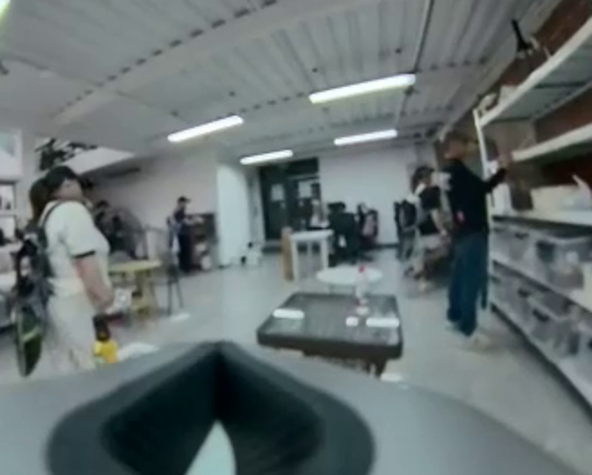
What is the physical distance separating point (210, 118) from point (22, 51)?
3.089 meters

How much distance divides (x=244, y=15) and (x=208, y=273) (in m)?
4.632

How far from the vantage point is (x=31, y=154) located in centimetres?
251.0

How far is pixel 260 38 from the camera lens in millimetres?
2313

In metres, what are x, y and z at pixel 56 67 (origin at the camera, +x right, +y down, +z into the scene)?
(-2.384, -1.780, 1.761)

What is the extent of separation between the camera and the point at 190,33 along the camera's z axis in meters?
1.987

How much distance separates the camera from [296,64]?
115.90 inches

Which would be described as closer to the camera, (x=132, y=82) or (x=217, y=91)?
(x=132, y=82)

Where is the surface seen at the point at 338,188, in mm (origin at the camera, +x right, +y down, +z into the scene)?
(991, -1101, 6307)

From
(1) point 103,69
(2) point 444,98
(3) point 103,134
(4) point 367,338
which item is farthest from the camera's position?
(2) point 444,98

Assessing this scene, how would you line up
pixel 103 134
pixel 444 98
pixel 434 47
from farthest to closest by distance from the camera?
pixel 444 98
pixel 103 134
pixel 434 47

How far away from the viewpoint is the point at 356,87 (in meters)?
2.849

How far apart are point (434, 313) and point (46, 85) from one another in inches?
199.34

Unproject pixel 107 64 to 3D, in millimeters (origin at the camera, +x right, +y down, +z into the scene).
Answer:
(-1896, -1848, 2042)

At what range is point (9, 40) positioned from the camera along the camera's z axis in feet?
3.661

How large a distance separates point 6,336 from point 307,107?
5.130 metres

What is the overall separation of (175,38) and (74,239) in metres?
2.191

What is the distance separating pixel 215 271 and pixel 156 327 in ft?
9.213

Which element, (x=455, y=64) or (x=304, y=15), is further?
(x=455, y=64)

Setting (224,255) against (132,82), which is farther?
(224,255)

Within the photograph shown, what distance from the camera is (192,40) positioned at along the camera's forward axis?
2.047 meters

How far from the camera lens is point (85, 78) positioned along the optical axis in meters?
2.142

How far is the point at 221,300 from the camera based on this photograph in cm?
373.6
